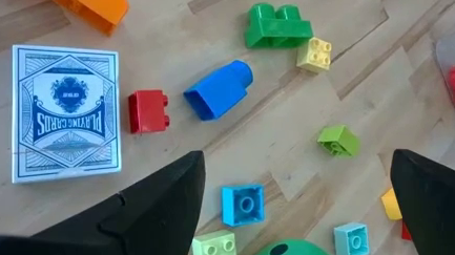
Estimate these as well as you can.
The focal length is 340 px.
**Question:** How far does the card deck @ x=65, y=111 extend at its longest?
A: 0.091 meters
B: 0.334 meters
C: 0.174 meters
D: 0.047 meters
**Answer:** A

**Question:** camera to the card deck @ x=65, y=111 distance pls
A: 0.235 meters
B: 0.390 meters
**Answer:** A

